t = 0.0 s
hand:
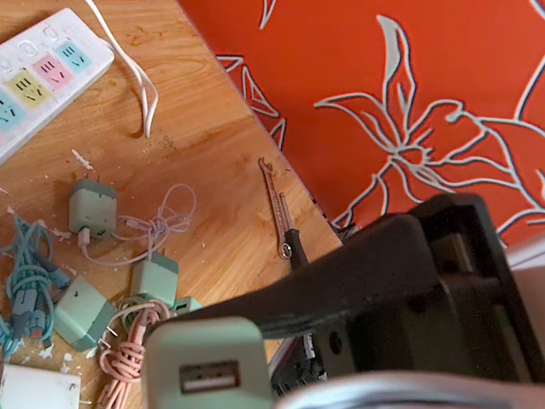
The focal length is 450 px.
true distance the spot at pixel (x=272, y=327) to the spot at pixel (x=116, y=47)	20 in
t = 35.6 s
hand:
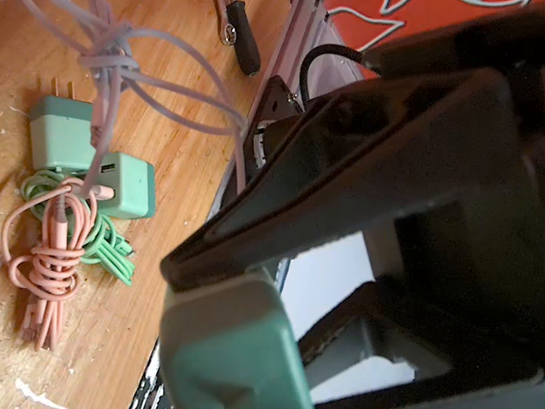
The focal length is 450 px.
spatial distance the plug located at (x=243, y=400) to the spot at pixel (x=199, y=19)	17 in
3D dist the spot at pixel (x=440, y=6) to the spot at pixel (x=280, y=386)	28 in
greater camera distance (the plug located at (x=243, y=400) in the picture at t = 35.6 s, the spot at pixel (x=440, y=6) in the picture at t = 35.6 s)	The spot at pixel (x=440, y=6) in the picture at t = 35.6 s
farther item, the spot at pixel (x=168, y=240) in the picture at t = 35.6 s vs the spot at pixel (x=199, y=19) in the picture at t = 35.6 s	The spot at pixel (x=199, y=19) in the picture at t = 35.6 s
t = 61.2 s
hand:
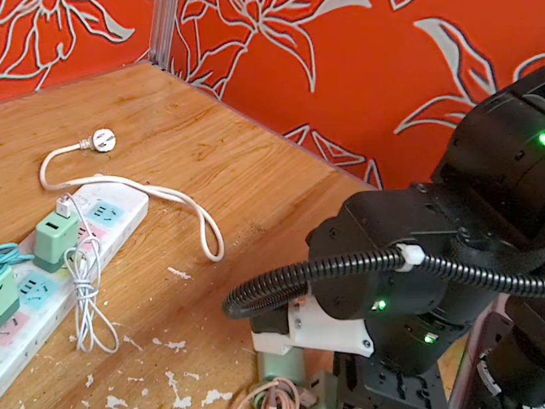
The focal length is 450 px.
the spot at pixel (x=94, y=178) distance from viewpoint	21 in
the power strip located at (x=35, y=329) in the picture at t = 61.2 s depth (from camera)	15 in
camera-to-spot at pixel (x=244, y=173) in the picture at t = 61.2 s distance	28 in
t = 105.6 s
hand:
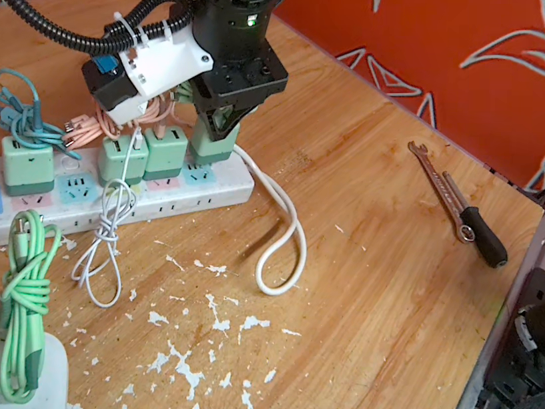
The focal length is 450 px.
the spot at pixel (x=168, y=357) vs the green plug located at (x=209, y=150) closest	The spot at pixel (x=168, y=357)
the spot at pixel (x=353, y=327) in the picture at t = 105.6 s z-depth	18 in
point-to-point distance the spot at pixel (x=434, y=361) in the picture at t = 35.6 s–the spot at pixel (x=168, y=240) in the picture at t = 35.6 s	11 in
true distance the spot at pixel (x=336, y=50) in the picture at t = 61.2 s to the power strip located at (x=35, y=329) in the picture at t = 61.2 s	25 in
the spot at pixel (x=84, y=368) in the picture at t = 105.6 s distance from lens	14 in
